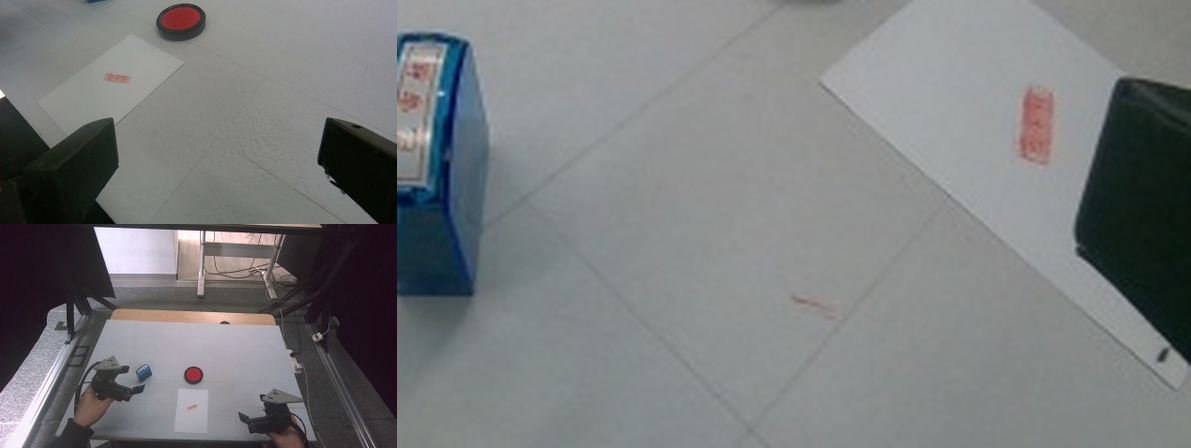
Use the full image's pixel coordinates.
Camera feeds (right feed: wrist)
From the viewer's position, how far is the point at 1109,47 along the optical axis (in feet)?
1.021

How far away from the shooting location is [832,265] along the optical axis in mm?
227

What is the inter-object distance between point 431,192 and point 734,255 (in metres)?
0.097

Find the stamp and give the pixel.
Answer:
(421, 166)

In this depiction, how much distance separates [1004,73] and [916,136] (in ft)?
0.176

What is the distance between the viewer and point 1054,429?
0.226 m

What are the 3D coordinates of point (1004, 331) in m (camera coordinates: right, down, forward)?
(0.063, 0.032, 0.235)

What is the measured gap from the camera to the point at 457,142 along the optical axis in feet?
0.500

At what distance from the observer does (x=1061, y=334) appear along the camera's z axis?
0.792ft

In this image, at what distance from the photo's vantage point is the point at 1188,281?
8.0cm

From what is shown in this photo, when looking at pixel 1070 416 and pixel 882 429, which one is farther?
pixel 1070 416

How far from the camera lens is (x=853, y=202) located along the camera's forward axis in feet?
0.785

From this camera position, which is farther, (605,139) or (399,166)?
(605,139)

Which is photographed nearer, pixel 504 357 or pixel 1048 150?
pixel 504 357

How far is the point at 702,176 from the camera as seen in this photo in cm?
22.6

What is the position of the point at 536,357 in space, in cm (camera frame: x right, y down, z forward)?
(-6.9, 3.6, 18.6)

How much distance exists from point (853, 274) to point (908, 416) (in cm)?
4.3

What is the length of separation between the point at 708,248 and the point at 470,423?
0.081m
